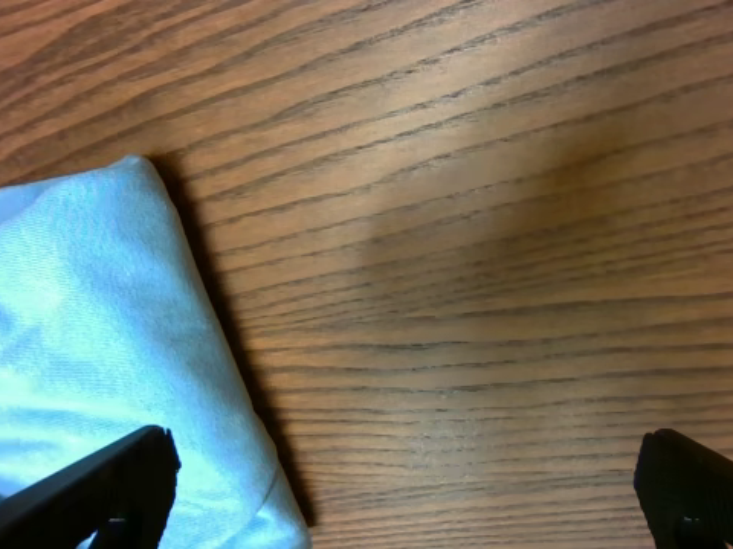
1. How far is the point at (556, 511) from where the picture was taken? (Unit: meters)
0.183 meters
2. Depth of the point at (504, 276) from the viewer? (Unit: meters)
0.161 meters
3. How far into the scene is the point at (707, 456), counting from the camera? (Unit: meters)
0.073 meters
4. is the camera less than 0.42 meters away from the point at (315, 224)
yes
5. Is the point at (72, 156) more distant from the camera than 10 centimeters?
yes
